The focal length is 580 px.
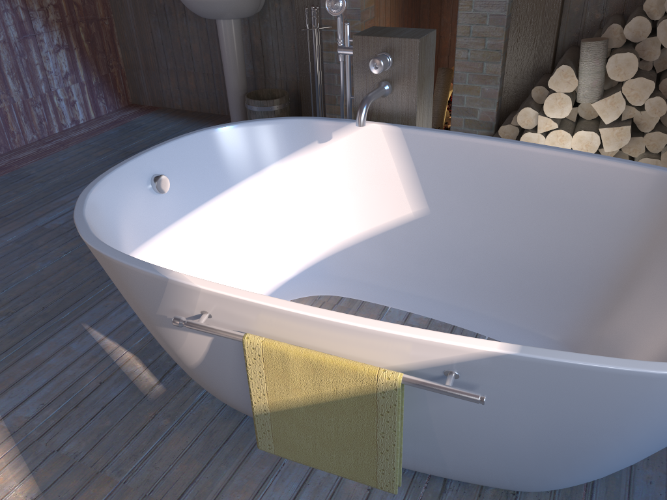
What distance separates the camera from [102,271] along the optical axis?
2.59m

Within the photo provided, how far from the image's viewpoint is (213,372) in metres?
1.57

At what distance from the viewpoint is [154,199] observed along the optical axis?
80.1 inches

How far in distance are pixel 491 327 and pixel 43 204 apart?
2528mm

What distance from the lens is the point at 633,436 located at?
3.84 feet

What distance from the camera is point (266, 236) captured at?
237 centimetres

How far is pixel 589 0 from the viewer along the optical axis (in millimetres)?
3054

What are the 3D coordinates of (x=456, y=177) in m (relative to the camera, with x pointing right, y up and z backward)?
(0.45, 0.26, -2.10)

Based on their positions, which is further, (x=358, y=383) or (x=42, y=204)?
(x=42, y=204)

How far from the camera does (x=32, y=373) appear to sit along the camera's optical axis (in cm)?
203

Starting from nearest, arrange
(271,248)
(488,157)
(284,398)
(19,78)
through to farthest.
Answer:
(284,398)
(488,157)
(271,248)
(19,78)

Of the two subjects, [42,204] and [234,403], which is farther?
[42,204]

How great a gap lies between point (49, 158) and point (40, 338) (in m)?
2.05

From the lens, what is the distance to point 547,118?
9.70 feet

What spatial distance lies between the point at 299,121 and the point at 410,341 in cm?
138

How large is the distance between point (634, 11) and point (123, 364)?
111 inches

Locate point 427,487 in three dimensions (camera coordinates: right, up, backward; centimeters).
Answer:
(26, -65, -158)

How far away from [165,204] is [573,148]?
2.08m

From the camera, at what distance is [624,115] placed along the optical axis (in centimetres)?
286

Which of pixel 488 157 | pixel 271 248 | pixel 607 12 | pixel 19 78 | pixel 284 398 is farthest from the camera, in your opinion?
pixel 19 78

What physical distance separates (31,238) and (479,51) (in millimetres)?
2574

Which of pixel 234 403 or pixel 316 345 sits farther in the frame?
pixel 234 403

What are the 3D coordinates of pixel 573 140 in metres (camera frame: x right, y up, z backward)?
(1.22, 0.56, -2.95)
